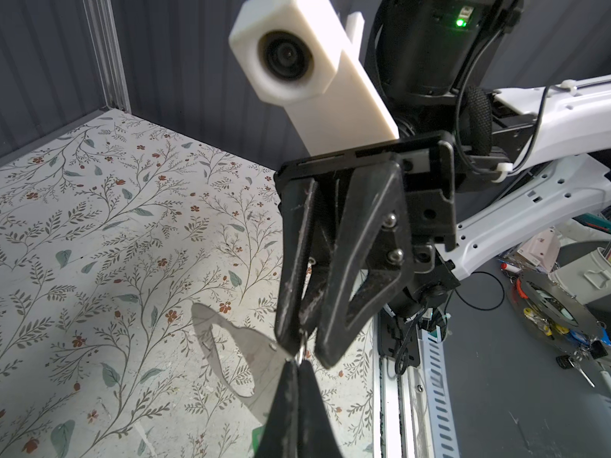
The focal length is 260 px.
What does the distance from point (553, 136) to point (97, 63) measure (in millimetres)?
849

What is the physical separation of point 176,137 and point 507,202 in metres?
0.68

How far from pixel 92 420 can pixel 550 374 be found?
0.74 meters

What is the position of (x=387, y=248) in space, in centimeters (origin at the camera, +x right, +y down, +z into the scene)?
(4.2, 0.9, 13.6)

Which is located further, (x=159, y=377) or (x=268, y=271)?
(x=268, y=271)

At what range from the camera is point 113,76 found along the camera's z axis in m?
0.62

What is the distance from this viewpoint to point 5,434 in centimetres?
24.7

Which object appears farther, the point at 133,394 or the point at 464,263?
the point at 464,263

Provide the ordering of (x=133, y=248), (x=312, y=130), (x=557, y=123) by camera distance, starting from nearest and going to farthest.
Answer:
(x=312, y=130)
(x=557, y=123)
(x=133, y=248)

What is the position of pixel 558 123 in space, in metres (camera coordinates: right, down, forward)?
(0.216, -0.084, 0.228)

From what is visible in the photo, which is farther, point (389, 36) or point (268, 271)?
point (268, 271)

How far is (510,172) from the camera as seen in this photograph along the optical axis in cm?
22.1

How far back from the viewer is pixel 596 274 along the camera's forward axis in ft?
2.04

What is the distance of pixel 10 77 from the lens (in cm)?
44.0

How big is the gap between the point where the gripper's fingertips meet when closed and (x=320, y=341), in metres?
0.01

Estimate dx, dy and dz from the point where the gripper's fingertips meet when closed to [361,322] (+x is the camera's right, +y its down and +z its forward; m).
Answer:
(0.030, -0.010, 0.026)

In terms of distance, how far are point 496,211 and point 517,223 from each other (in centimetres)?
3.0

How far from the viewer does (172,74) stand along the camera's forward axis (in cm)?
61.0

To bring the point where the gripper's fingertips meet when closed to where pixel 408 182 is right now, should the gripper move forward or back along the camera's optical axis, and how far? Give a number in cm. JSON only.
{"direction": "forward", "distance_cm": 4.6}

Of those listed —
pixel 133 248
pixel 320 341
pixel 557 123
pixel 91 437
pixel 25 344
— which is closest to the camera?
pixel 320 341

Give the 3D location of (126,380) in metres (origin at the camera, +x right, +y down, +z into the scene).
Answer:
(-0.218, 0.172, 0.304)

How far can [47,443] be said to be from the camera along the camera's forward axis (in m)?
0.25

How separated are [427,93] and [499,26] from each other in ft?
0.16

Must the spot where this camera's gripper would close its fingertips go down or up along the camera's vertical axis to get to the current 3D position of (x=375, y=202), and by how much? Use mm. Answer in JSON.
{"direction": "up", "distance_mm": 62}

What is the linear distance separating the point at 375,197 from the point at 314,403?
0.08 meters

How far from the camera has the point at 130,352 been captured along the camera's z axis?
0.32 m

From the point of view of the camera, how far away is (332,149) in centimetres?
14.7
